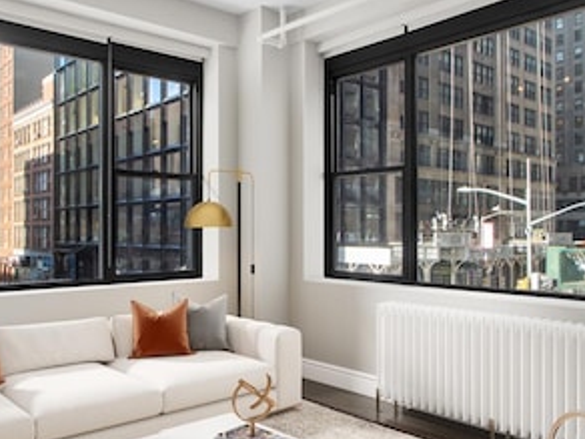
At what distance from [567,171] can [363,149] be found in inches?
70.5

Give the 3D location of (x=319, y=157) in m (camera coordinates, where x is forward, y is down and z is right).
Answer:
(5.40, -0.56, 0.23)

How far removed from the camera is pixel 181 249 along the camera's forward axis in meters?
5.39

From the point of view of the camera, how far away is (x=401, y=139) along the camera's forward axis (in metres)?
4.92

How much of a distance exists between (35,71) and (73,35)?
41cm

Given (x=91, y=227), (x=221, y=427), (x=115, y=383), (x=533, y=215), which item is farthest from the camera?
(x=91, y=227)

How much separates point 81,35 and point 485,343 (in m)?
3.77

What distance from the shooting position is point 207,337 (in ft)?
14.1

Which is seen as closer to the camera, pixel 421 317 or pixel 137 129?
pixel 421 317

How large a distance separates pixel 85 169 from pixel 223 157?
3.91ft

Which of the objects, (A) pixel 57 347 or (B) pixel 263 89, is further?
(B) pixel 263 89

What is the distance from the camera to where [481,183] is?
14.4 ft

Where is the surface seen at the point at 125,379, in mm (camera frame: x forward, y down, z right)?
(3550, 970, -1015)

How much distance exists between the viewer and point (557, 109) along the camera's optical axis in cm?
397

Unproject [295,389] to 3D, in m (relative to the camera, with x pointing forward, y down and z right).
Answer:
(4.28, 1.23, 0.02)

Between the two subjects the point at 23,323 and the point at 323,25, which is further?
the point at 323,25

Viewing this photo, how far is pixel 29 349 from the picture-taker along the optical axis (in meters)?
3.72

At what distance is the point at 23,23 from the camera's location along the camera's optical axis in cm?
439

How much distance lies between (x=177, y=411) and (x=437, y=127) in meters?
2.83

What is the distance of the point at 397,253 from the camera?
492 cm

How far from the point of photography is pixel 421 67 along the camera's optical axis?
15.6 ft

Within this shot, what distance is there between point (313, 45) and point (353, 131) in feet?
2.78

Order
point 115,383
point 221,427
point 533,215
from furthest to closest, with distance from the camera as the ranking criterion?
point 533,215 → point 115,383 → point 221,427
